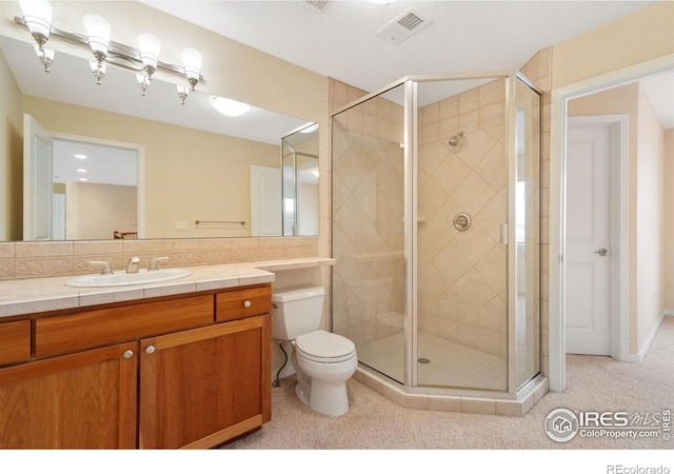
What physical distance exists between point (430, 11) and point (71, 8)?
1.92 metres

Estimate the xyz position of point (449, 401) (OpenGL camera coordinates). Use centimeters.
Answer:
(69, -101, -179)

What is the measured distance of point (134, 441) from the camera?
117 centimetres

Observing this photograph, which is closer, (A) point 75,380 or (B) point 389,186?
(A) point 75,380

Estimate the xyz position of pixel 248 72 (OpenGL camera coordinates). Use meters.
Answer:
(-0.62, 1.15, -2.04)

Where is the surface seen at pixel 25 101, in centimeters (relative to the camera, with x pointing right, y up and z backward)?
(-148, 64, -138)

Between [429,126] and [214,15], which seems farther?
[429,126]

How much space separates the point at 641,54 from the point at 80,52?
120 inches

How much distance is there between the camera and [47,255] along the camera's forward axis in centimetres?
142

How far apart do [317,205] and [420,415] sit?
5.36 ft

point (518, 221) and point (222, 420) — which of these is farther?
point (518, 221)

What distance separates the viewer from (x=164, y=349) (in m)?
1.23

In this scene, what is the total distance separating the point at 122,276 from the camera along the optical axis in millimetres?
1461

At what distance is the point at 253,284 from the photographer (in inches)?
58.3

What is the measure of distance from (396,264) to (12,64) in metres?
2.33

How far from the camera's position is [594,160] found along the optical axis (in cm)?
260

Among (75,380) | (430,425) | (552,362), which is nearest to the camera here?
(75,380)

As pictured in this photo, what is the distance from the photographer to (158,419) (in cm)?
122

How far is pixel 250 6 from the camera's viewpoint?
5.53ft

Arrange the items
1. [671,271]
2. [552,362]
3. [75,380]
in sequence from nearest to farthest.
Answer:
[75,380] < [552,362] < [671,271]

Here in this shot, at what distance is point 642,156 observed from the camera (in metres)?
2.67

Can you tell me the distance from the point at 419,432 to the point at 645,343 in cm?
264

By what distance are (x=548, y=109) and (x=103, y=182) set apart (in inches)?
111
